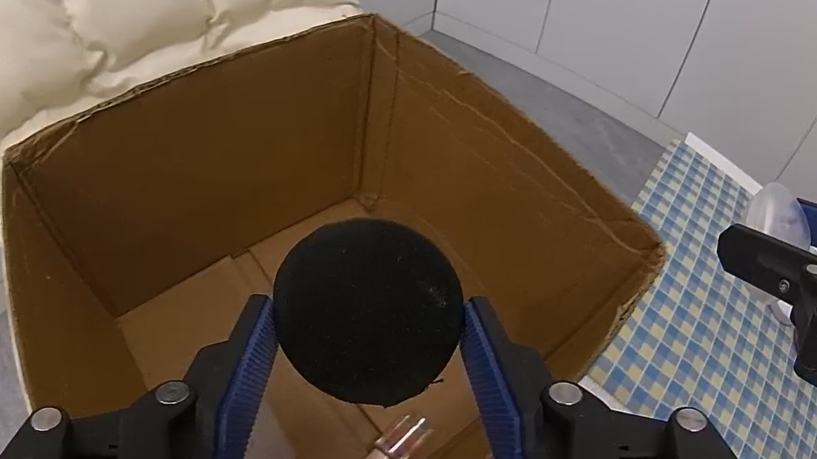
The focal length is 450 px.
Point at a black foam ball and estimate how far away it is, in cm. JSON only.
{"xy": [367, 298], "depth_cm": 11.8}
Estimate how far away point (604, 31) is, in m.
1.176
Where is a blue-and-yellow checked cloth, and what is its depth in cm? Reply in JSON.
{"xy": [698, 340], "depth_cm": 33.0}
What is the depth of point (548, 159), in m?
0.258
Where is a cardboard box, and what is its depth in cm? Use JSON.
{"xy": [157, 206], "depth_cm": 31.8}
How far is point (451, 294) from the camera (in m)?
0.119
